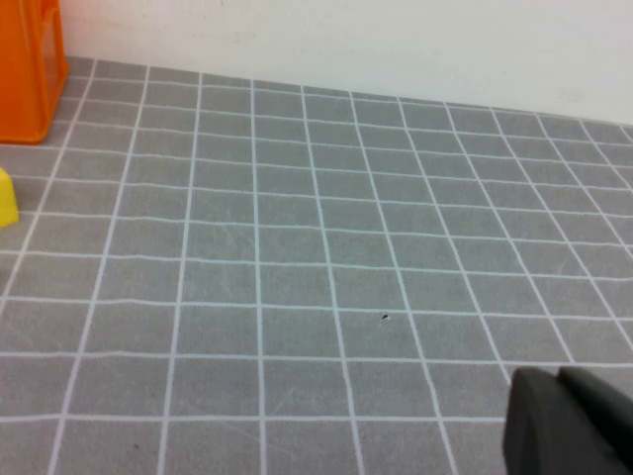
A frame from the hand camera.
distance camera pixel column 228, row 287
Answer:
37.8 centimetres
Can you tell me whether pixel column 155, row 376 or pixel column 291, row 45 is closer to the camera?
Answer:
pixel column 155, row 376
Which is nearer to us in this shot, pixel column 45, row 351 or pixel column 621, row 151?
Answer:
pixel column 45, row 351
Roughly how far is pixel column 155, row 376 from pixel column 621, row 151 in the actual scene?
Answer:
51.3 centimetres
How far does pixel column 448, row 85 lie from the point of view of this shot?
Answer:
62.4 centimetres
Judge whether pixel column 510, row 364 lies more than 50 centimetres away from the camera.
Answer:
no
